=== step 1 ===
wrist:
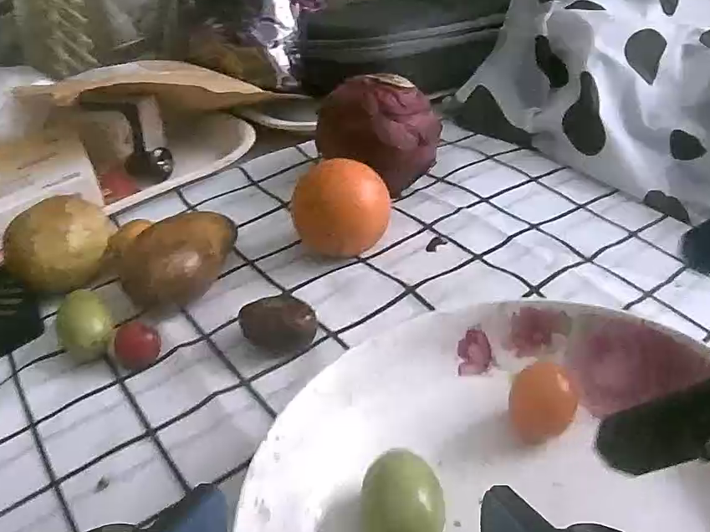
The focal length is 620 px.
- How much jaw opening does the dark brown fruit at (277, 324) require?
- 3.2 cm
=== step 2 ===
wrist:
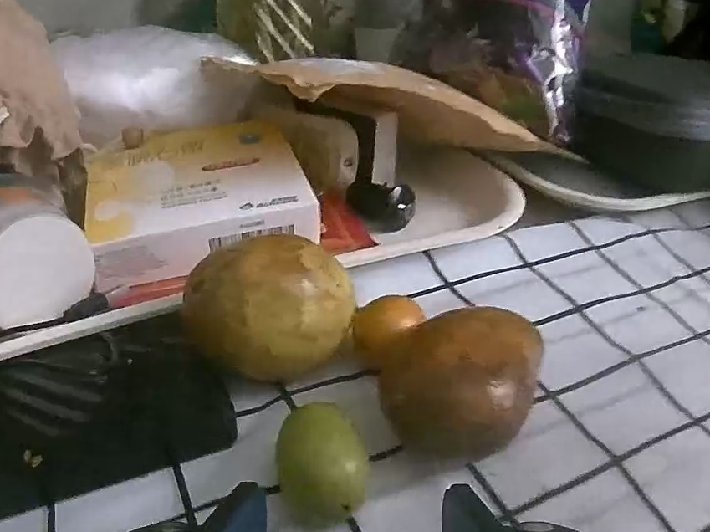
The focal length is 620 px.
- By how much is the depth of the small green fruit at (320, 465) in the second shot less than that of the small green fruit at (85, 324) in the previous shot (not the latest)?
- 9.6 cm
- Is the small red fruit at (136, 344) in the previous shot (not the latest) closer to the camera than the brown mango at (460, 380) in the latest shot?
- no
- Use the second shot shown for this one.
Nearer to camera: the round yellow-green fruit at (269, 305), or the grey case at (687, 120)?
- the round yellow-green fruit
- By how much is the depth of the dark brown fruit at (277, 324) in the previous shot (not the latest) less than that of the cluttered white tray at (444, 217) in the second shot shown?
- 6.0 cm
